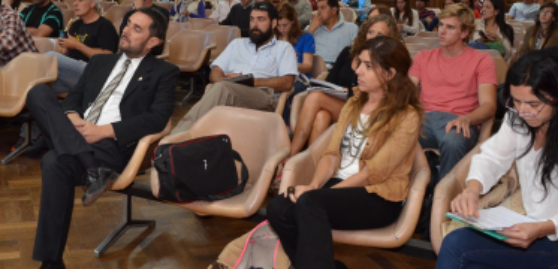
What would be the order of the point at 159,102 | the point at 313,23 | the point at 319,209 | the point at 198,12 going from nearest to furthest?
the point at 319,209
the point at 159,102
the point at 313,23
the point at 198,12

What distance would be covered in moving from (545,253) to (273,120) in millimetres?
1305

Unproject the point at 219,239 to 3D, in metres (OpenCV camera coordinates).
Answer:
(-0.31, 0.54, 3.50)

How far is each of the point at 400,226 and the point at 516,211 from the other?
409mm

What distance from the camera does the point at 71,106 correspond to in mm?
3343

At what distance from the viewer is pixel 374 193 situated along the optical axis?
269 cm

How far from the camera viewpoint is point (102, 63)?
11.1 feet

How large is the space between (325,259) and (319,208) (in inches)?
7.4

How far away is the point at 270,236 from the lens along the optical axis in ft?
9.03

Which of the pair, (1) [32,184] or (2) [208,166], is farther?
(1) [32,184]

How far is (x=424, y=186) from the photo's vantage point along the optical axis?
107 inches

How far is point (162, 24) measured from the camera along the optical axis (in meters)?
3.39

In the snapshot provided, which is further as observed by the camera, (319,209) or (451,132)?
(451,132)

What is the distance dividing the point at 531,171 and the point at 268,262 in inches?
39.7

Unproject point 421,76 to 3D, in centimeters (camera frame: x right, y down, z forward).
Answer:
(78, -32, 390)

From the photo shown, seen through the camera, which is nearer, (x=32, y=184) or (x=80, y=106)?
(x=80, y=106)

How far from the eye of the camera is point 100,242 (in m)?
3.38

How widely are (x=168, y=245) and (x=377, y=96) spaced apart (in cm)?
131

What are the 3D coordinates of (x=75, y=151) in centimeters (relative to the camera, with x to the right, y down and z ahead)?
(-88, 7, 290)

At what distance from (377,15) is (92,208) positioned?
2035 mm

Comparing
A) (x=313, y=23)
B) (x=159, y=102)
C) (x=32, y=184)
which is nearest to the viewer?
(x=159, y=102)

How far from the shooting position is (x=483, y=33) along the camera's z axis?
20.0 ft

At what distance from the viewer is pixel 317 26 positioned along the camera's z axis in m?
5.80
